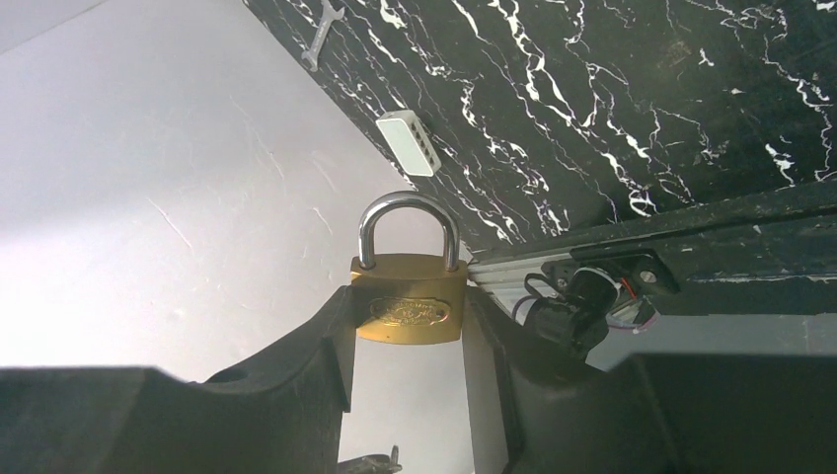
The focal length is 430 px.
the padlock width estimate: 1.5 in
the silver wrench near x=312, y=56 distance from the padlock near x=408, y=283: 24.8 in
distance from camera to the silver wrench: 26.2 in
